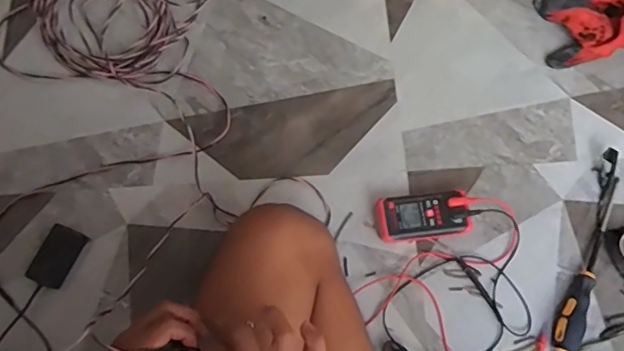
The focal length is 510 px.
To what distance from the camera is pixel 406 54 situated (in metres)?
0.787

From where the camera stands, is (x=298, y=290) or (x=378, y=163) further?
(x=378, y=163)

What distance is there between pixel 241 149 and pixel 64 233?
10.19 inches

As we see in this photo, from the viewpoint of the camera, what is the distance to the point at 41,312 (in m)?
0.659

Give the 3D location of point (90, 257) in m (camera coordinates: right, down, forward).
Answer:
(-0.296, 0.110, 0.683)

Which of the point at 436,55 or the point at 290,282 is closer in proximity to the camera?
the point at 290,282

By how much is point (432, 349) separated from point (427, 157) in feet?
0.847

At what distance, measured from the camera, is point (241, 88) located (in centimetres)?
77.0

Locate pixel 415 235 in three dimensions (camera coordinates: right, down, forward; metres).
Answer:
(0.138, 0.080, 0.686)

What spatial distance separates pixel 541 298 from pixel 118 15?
743mm

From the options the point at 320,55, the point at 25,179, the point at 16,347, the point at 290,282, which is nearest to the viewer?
the point at 290,282

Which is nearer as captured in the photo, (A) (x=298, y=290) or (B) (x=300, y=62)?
(A) (x=298, y=290)

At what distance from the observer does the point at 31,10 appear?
0.805 meters

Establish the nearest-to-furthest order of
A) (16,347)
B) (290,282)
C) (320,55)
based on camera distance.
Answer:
(290,282) → (16,347) → (320,55)

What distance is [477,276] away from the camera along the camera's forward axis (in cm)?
67.1

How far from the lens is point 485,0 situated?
2.672 feet

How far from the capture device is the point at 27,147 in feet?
2.371

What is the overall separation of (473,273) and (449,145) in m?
0.182

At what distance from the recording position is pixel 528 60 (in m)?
0.776

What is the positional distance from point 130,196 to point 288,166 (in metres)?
0.223

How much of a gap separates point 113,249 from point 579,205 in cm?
63.6

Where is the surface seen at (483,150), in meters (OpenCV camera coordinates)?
(0.245, -0.036, 0.733)

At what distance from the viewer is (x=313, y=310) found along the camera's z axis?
1.786 feet
